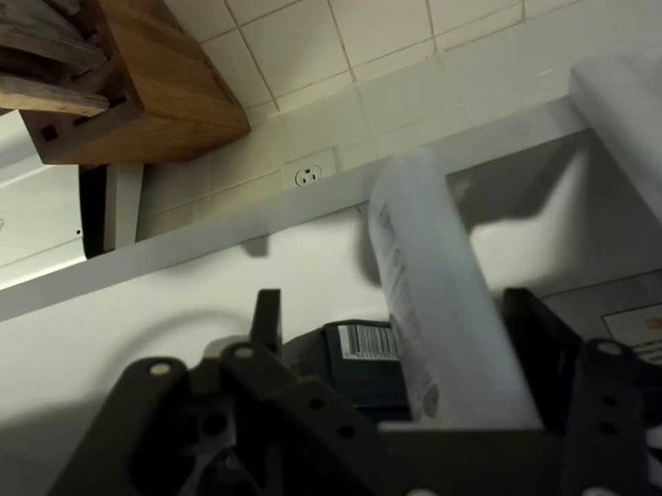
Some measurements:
Please report the distance between the lens and the glue at 441,331.

about 5.0 inches

I'd like to know the distance between the glue at 441,331 and the white cupboard at 62,324.

about 6.7 inches

Let me know the depth of the spot at pixel 289,178.

about 25.0 inches

distance camera the white cupboard at 62,324

about 8.5 inches

What's the range from the camera to the spot at pixel 389,457?

about 3.1 inches

Give me the depth of the spot at pixel 221,182.

about 26.3 inches

